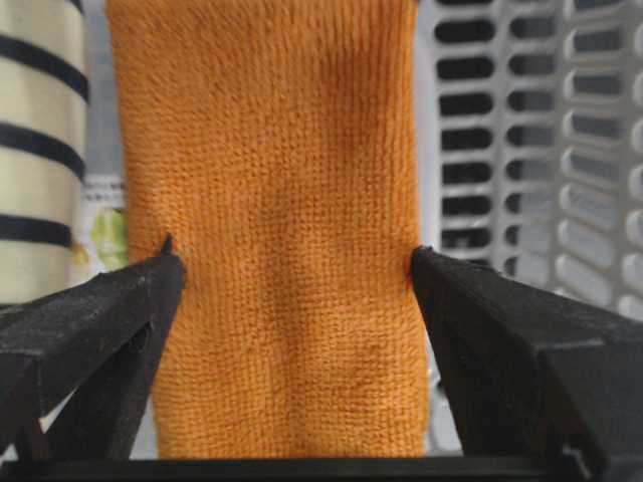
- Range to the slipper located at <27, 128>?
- This photo doesn't show any slipper.
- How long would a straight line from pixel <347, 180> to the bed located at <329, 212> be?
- No bed in view, so I can't say.
- Find the orange cloth and give the pixel.
- <272, 222>
- For pixel <541, 391> and pixel <369, 452>, which is farther from the camera?
- I'd go with pixel <369, 452>.
- Work out how far pixel <60, 371> is from the camera's viewpoint.
- Looks like 9.6 cm.
